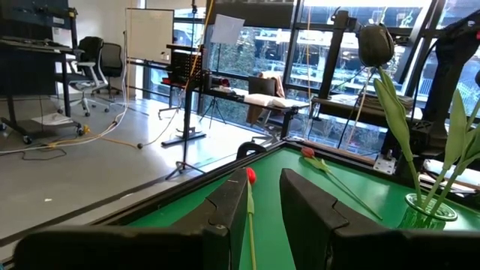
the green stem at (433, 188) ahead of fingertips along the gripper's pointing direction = 15.1 centimeters
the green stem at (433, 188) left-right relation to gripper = right
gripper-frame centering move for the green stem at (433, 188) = 21.6 centimeters right, 9.9 centimeters down
